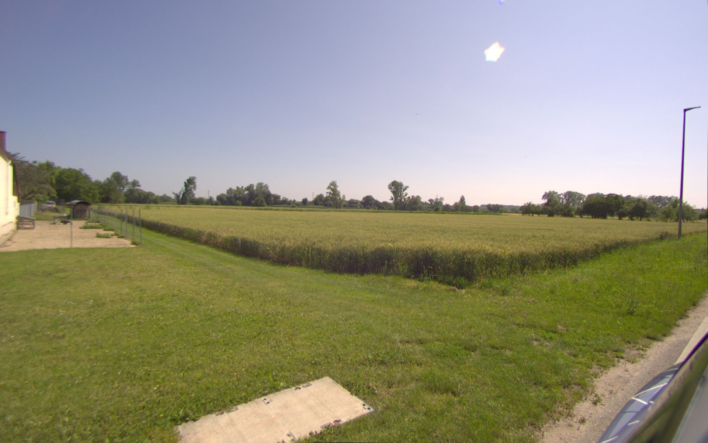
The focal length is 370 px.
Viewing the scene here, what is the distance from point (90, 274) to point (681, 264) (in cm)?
1584

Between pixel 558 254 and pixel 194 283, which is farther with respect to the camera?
pixel 558 254

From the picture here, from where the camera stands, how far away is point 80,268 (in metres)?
10.3

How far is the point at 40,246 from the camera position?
17.0m

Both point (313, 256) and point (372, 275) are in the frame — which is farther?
point (313, 256)

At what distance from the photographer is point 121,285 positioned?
8111 millimetres

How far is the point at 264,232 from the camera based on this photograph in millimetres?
17657

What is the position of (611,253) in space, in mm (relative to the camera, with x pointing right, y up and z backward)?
(9594, -1260, -13366)

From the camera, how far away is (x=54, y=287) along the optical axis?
768 centimetres

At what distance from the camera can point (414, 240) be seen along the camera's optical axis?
35.9 feet

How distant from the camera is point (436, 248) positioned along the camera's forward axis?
8.61 m

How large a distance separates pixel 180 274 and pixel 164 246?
9.18m

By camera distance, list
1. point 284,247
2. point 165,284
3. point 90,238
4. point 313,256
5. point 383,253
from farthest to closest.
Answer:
point 90,238
point 284,247
point 313,256
point 383,253
point 165,284

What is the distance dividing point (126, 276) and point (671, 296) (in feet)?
38.4

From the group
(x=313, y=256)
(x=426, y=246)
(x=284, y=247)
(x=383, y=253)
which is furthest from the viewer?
(x=284, y=247)

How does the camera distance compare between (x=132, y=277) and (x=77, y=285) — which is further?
(x=132, y=277)

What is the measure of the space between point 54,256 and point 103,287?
7.43 m

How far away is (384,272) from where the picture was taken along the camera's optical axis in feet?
30.7

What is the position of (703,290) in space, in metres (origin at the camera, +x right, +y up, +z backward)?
(6.85, -1.36, -7.07)

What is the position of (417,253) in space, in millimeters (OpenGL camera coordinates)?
(1685, -845, -9028)

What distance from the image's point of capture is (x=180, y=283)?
8.38 meters

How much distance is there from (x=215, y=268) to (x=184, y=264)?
134 centimetres

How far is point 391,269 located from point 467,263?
2.08 metres
